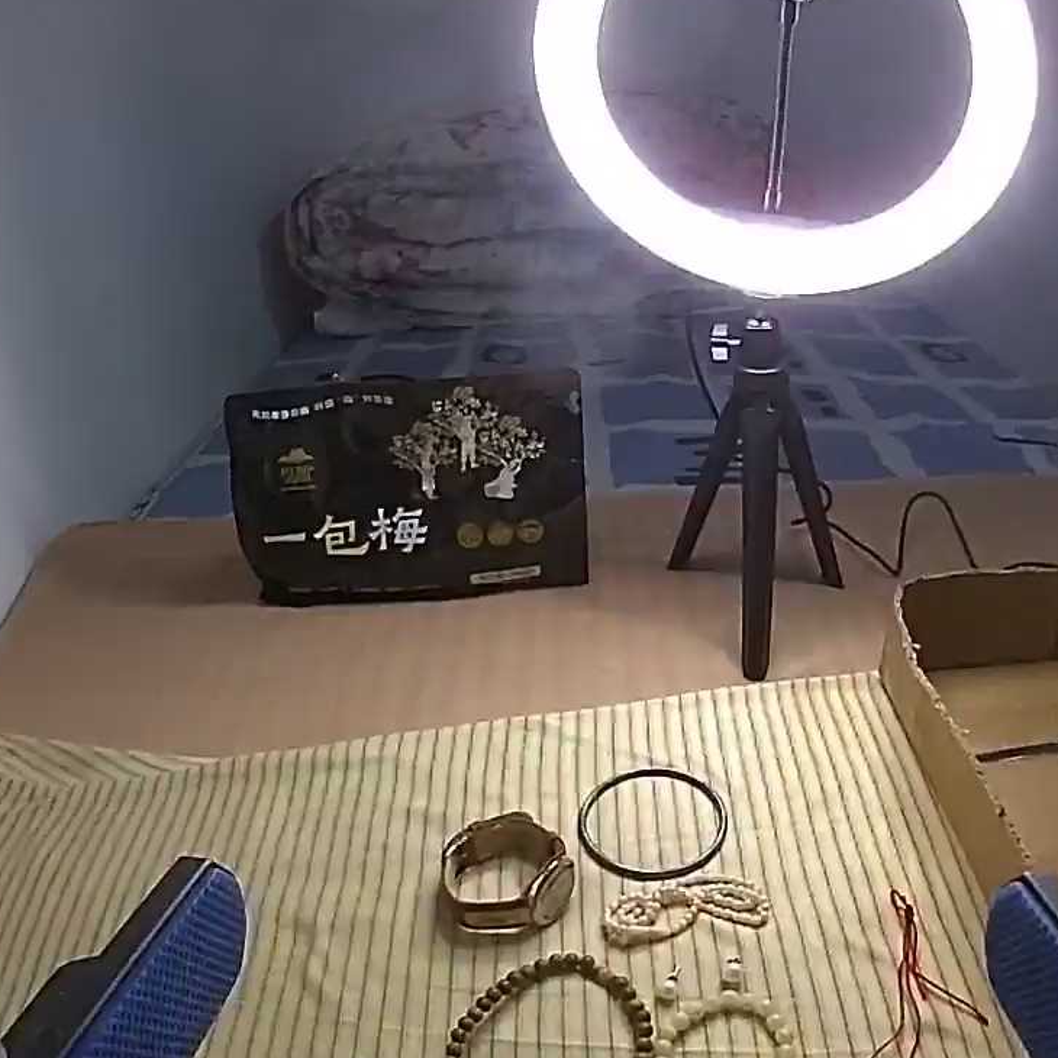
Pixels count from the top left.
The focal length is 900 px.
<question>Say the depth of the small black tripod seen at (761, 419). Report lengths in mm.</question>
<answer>494 millimetres</answer>
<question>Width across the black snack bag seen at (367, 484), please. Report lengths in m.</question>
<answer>0.142 metres</answer>
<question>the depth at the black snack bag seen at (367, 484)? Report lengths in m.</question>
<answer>0.556 metres</answer>
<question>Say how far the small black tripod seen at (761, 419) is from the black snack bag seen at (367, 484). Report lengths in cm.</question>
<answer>25.1 centimetres</answer>
